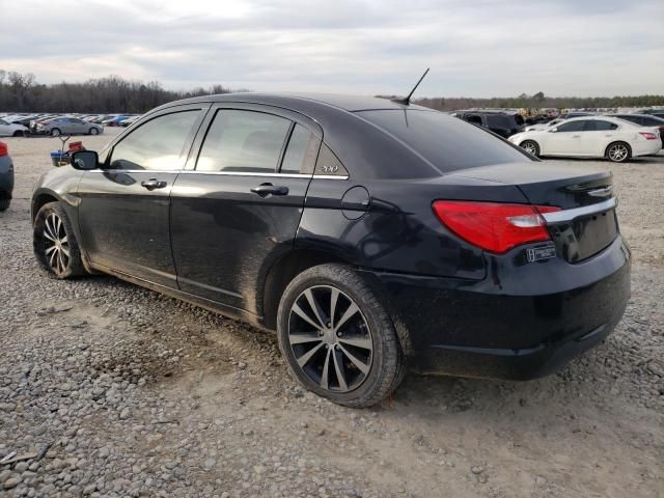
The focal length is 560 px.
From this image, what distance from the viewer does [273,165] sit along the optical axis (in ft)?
10.3

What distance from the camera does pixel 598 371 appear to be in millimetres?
3277

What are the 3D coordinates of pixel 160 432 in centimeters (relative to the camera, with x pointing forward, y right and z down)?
(268, -83, 88)

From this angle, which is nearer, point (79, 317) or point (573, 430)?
point (573, 430)

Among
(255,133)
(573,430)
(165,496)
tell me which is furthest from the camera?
(255,133)

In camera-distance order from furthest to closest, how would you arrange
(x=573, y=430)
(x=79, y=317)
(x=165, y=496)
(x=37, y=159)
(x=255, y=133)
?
(x=37, y=159), (x=79, y=317), (x=255, y=133), (x=573, y=430), (x=165, y=496)

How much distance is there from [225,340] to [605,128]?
1694cm

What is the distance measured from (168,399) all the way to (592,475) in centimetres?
209

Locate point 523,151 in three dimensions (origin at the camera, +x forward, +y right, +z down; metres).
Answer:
(3.68, 1.27, -0.64)

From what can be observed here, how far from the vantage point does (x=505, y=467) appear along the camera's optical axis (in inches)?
96.2

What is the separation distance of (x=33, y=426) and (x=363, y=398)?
1.61 metres

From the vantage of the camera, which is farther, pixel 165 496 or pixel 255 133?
pixel 255 133

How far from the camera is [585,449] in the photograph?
257cm

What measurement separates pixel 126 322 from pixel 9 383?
1.00 metres

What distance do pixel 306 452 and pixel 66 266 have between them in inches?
126

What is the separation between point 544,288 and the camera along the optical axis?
2.37 meters

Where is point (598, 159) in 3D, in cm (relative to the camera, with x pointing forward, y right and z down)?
(1831, 876, -295)

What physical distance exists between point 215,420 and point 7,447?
3.03 ft

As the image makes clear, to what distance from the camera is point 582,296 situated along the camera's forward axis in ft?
8.18

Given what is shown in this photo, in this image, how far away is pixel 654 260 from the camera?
225 inches

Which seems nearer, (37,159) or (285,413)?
(285,413)

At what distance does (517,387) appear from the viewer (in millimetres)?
3127

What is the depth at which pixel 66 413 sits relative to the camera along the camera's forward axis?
2814 mm
